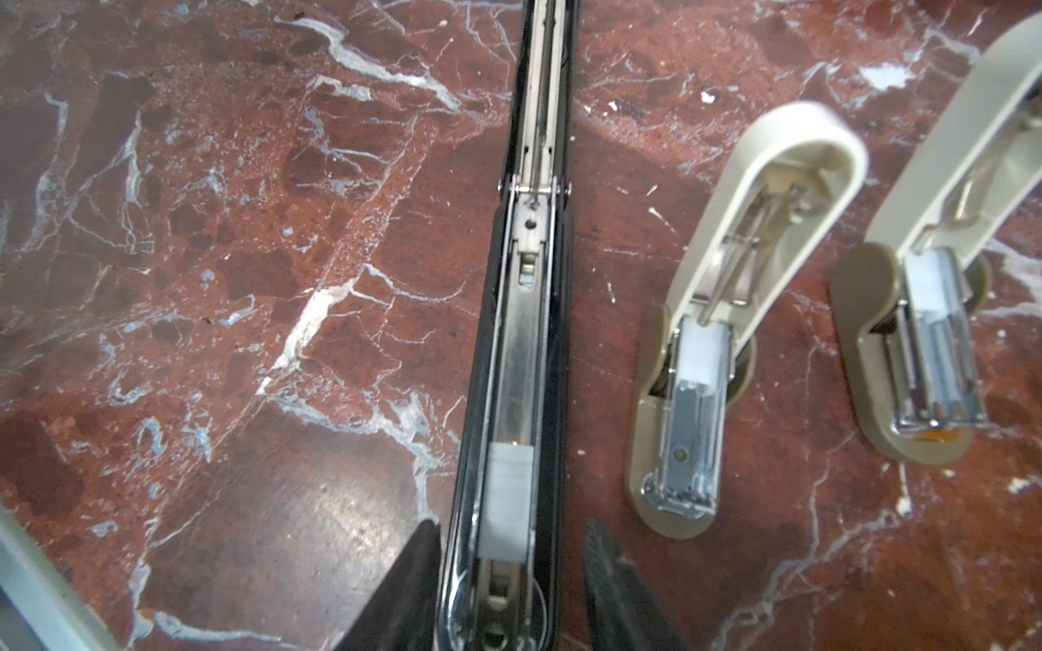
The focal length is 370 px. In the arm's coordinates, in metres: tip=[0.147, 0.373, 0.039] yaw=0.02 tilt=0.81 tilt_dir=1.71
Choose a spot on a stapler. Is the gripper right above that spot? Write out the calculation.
Stapler: at (794, 172)
Where the gripper would land: (514, 521)
Error right in the image ≈ 0.065 m
Error up in the image ≈ 0.071 m
Image right, in the arm's axes = (cos(yaw), sin(yaw)) = (cos(0.02), sin(0.02)) = (1.000, 0.020)
Image up, in the arm's axes = (-sin(yaw), cos(yaw)) = (-0.020, 1.000)
Move = error right × image right + error up × image up = 0.065 × (1.000, 0.020) + 0.071 × (-0.020, 1.000) = (0.064, 0.072) m
Target = tip + move = (0.147, 0.373) + (0.064, 0.072) = (0.211, 0.445) m
Length of the move = √(0.064² + 0.072²) = 0.096 m
Lined up (within 0.02 m)? 0.096 ≥ 0.02, so no
